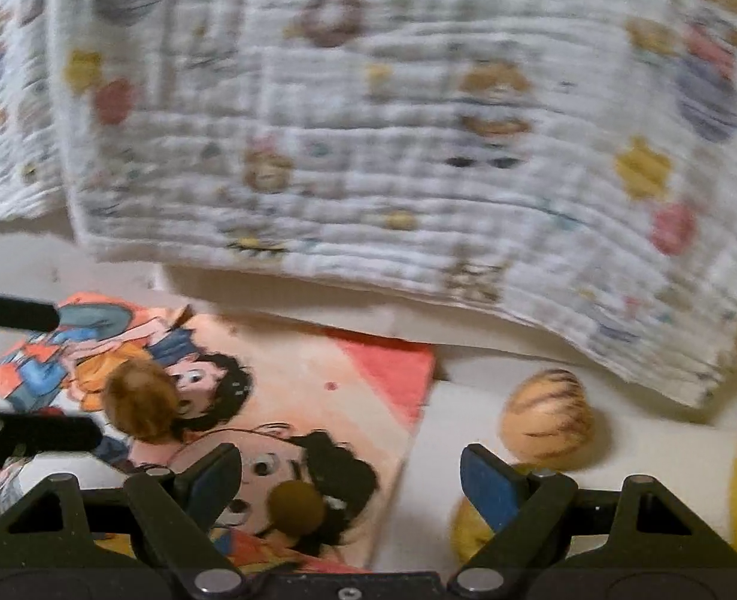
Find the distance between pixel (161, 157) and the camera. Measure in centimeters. 23.2 centimeters, roughly.
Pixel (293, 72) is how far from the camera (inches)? It's roughly 8.3 inches from the lens.
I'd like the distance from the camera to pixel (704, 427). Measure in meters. About 0.232 meters from the camera.
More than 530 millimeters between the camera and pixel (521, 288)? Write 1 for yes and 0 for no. 0
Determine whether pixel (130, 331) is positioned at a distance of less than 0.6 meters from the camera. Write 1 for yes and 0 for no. 1
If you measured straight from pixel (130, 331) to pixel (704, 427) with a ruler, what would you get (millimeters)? Roughly 451 millimeters.
